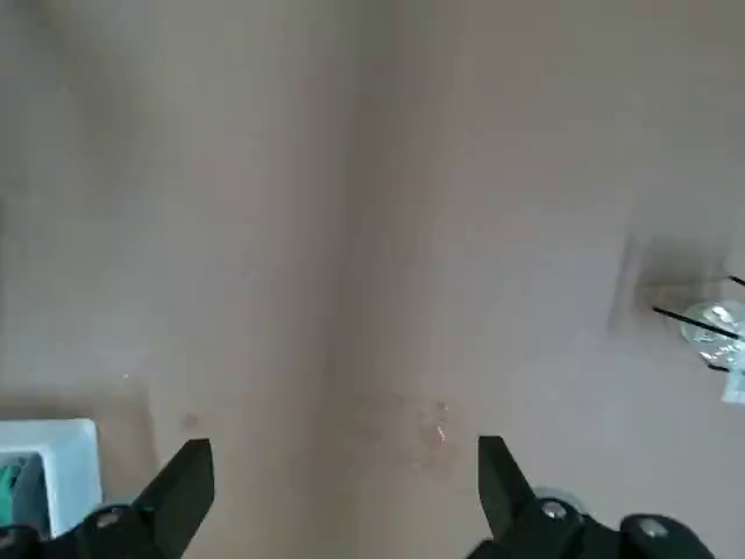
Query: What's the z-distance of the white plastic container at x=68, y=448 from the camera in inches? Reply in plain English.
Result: The white plastic container at x=68, y=448 sits about 20.7 inches away.
